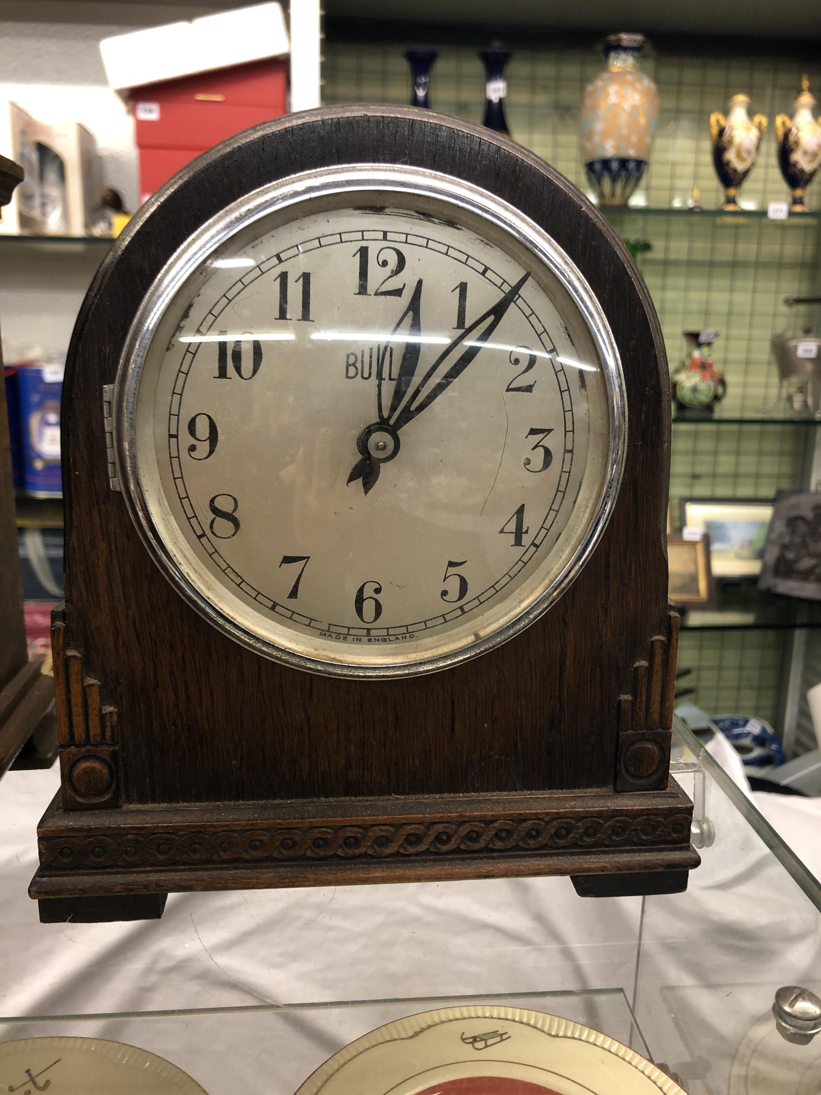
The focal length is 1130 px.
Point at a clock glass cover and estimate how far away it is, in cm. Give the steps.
Location: (369, 419)
Opposite edges: (115, 428), (623, 415)
Apparent span = √((623 - 115)² + (428 - 415)²) = 508 px
True span ≈ 14.3 cm
Depth = focal length · true span / apparent span = 1130 · 14.3 / 508 = 31.8 cm
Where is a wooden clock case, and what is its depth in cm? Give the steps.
Location: (325, 741)
Opposite edges: (325, 884), (418, 112)
Apparent span = √((418 - 325)² + (884 - 112)²) = 778 px
True span ≈ 22.7 cm
Depth = focal length · true span / apparent span = 1130 · 22.7 / 778 = 33.0 cm
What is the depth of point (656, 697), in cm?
34.1
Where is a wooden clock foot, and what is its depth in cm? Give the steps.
Location: (101, 908)
Opposite edges: (40, 911), (164, 905)
Apparent span = √((164 - 40)² + (911 - 905)²) = 124 px
True span ≈ 3.7 cm
Depth = focal length · true span / apparent span = 1130 · 3.7 / 124 = 33.7 cm
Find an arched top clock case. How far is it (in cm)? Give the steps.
Location: (304, 643)
Opposite edges: (337, 878), (392, 112)
Apparent span = √((392 - 337)² + (878 - 112)²) = 768 px
True span ≈ 21.9 cm
Depth = focal length · true span / apparent span = 1130 · 21.9 / 768 = 32.2 cm
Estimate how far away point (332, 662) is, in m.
0.325
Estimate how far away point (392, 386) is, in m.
0.317
